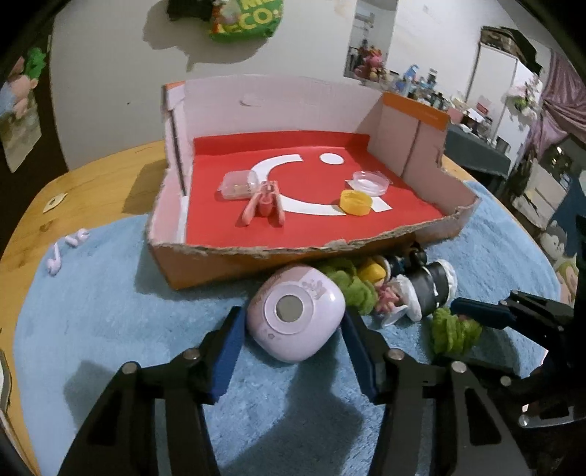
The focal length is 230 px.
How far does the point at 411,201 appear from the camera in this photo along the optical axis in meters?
0.223

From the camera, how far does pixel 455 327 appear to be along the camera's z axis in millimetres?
111

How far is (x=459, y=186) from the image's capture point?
0.185 meters

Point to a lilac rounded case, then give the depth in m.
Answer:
(297, 315), 0.105 m

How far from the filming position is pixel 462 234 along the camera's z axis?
20.8cm

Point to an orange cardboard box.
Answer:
(293, 253)

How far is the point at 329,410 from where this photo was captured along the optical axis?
9.7 centimetres

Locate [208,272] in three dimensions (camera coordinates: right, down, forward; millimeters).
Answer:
(-48, 11, 119)

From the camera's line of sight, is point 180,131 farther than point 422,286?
Yes

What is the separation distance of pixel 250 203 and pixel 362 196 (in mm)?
106

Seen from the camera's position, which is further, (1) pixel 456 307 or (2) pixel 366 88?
(2) pixel 366 88

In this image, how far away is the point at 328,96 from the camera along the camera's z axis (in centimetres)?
24.6

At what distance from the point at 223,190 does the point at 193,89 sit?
14.2cm

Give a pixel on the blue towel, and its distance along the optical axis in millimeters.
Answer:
(110, 330), 105 millimeters

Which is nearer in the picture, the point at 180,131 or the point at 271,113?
the point at 180,131

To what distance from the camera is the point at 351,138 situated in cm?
29.9

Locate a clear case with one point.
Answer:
(238, 185)

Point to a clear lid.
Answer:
(370, 181)

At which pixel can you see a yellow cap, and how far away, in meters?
(355, 202), 0.197 meters

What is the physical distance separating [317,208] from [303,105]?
6.45 inches

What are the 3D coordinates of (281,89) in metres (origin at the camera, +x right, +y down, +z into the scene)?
(-0.015, -0.207, 0.226)

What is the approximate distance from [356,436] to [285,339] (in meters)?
0.069

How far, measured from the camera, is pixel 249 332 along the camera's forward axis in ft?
0.371
